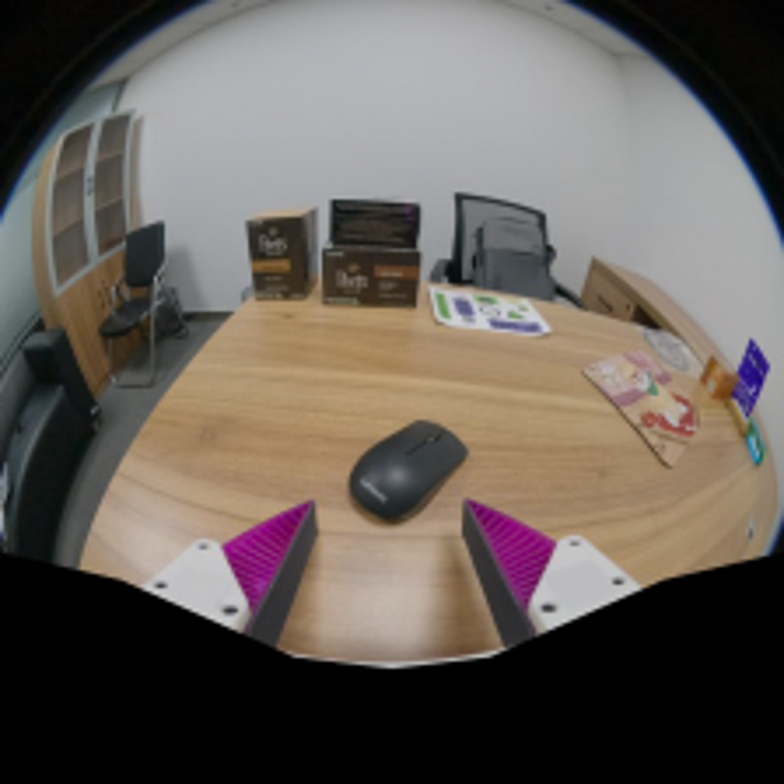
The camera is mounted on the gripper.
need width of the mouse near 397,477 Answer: Best guess: 60 millimeters.
